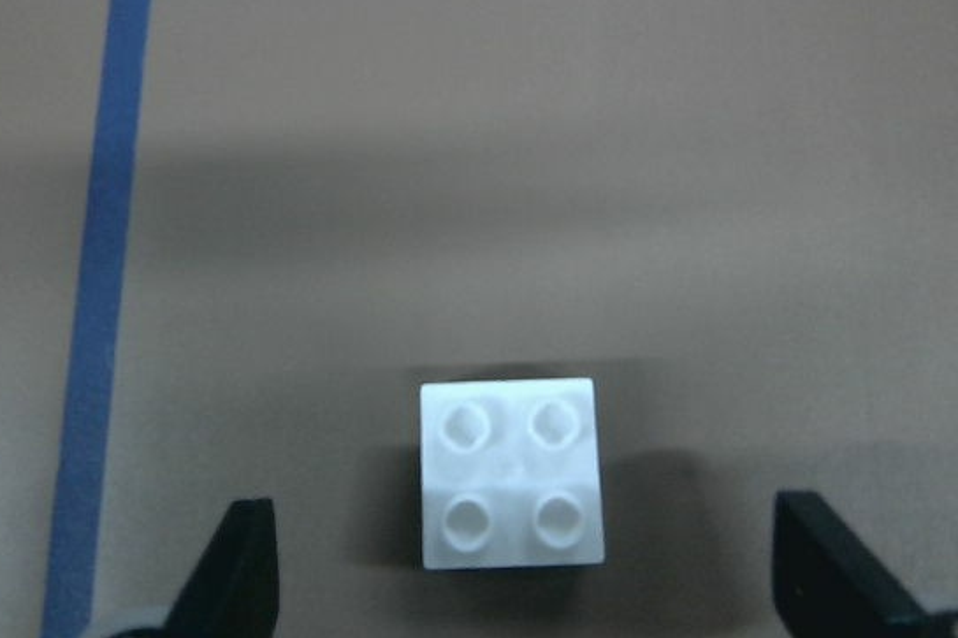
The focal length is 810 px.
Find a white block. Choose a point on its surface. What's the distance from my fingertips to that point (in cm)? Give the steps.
Where the fingertips would meet: at (519, 513), depth ≈ 16.0 cm
White block: at (508, 447), depth ≈ 14.9 cm
Ahead = object depth - fingertip depth = 14.9 - 16.0 = -1.1 cm
Right of the fingertips ≈ -0.3 cm
Down from the fingertips ≈ -1.6 cm
Total distance = sqrt(ahead^2 + right^2 + down^2) = sqrt((-1.1)^2 + (-0.3)^2 + (-1.6)^2) = 2.0 cm
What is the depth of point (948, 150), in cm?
17.8
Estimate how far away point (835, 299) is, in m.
0.171
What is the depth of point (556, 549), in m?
0.144
